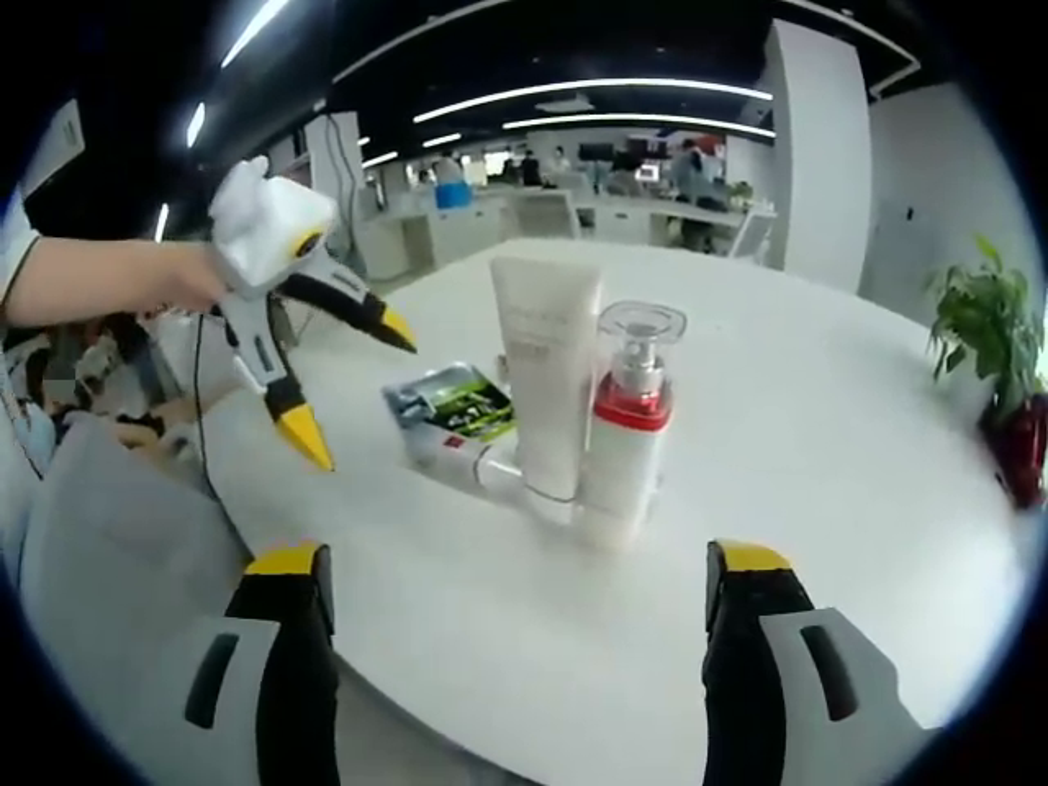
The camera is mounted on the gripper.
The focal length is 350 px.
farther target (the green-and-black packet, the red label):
the green-and-black packet
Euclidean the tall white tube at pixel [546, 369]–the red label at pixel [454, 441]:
145 mm
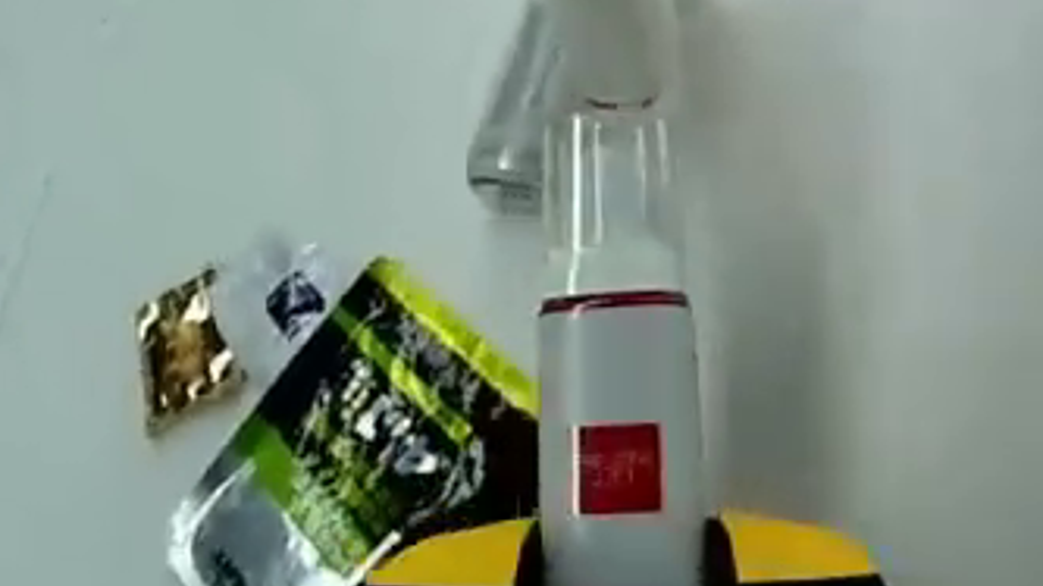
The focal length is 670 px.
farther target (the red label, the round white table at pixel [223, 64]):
the round white table
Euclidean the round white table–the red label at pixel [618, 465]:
328 mm
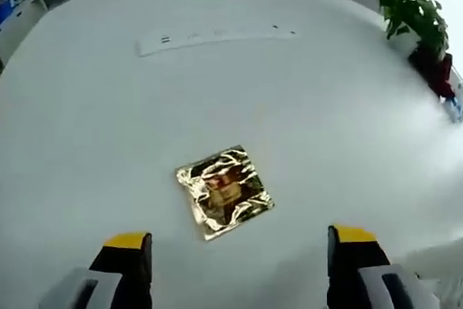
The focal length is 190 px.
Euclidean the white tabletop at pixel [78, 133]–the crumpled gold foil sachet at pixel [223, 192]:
172 mm
